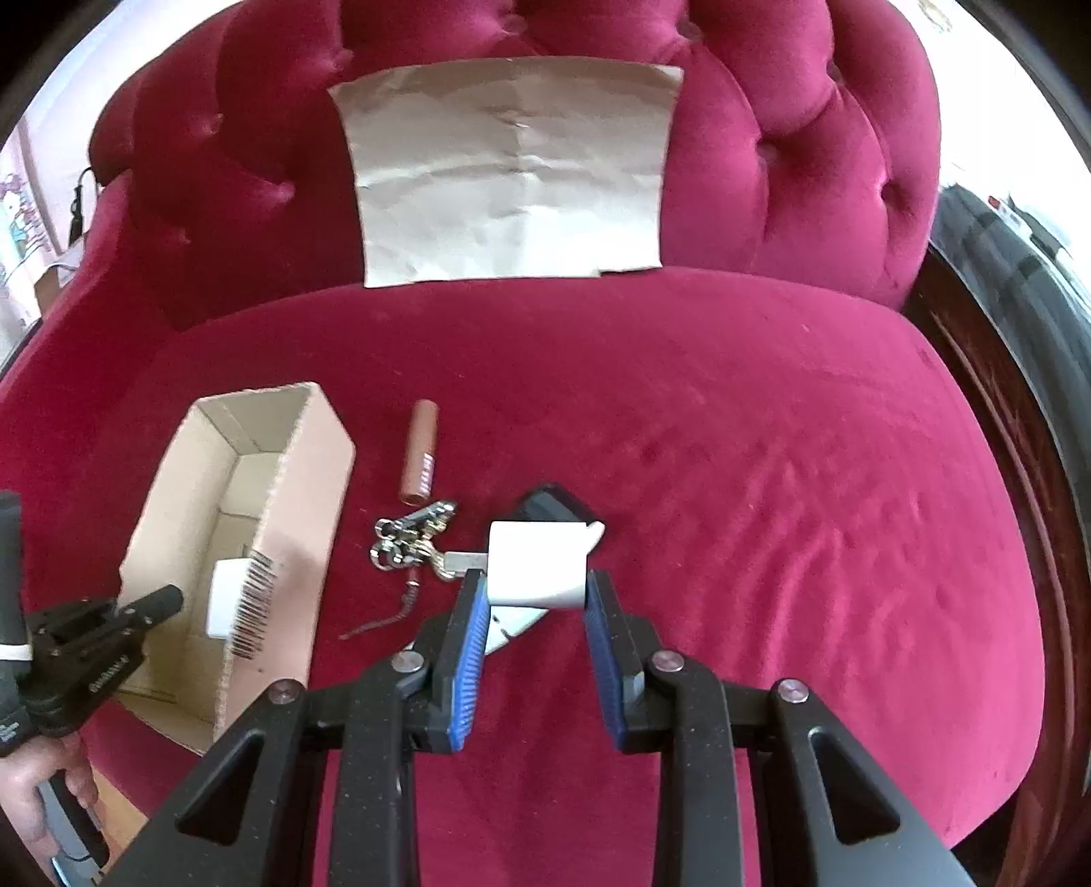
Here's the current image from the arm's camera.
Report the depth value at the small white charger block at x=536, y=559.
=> 12.1 centimeters
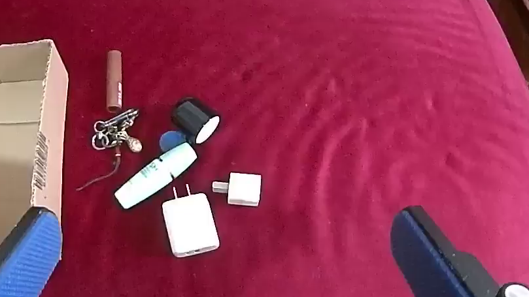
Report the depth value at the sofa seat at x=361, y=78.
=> 45.7 centimeters
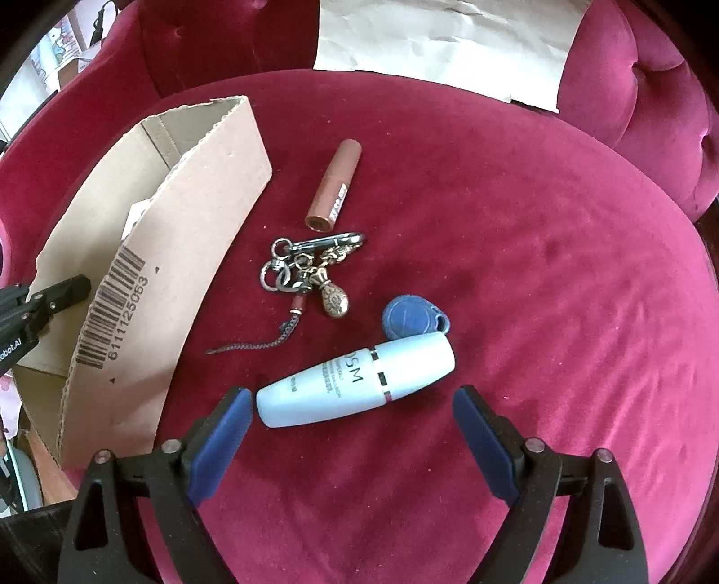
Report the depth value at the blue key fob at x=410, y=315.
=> 13.3 centimeters
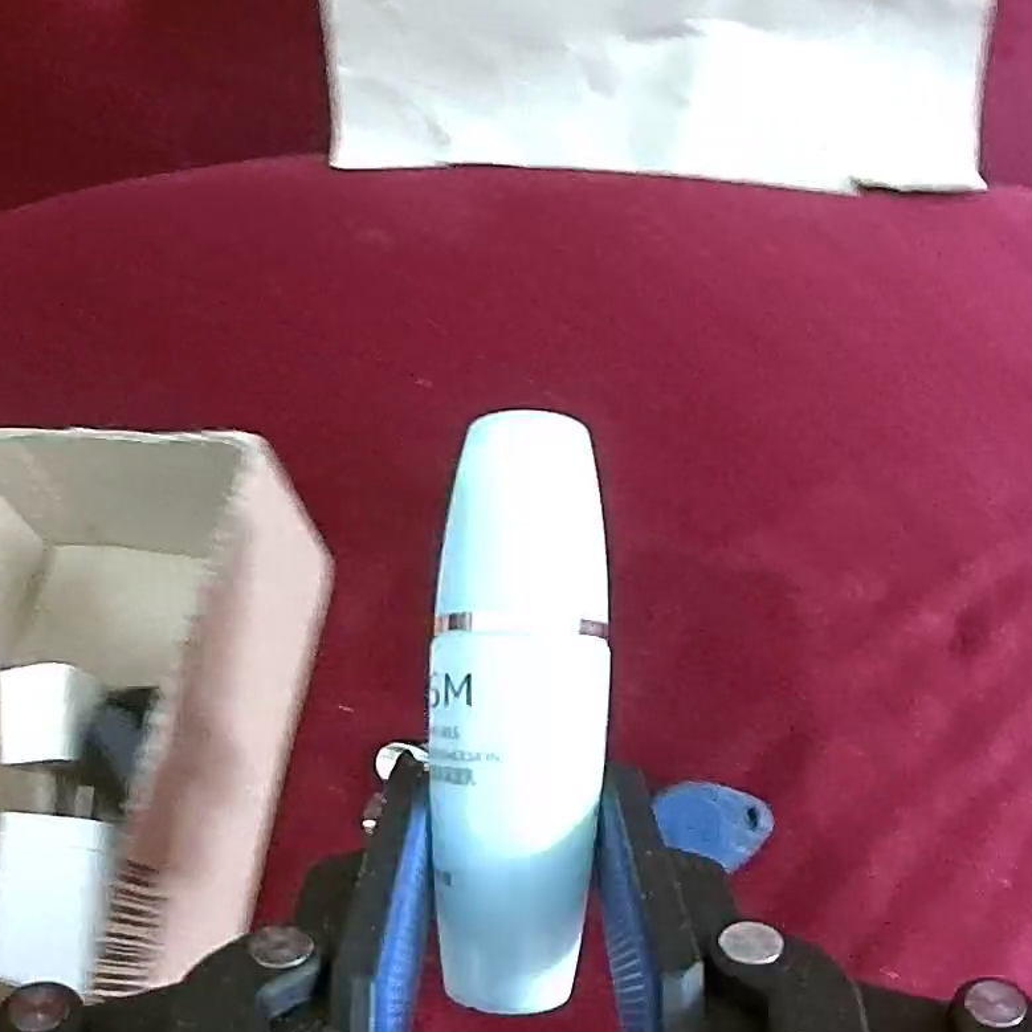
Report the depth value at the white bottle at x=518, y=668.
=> 10.5 centimeters
